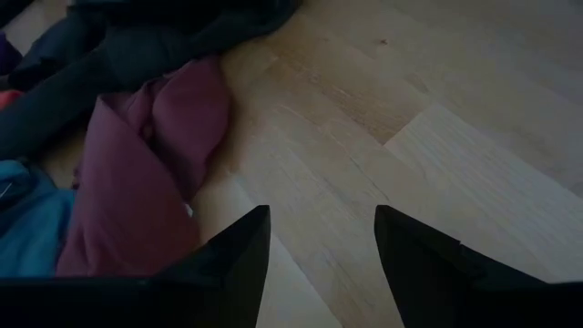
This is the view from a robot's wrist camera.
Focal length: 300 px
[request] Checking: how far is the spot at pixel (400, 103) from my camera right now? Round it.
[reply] Looks like 0.19 metres.
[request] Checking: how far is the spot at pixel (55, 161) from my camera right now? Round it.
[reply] Looks like 0.29 metres.
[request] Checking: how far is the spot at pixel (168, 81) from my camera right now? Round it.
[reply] Looks like 0.22 metres.
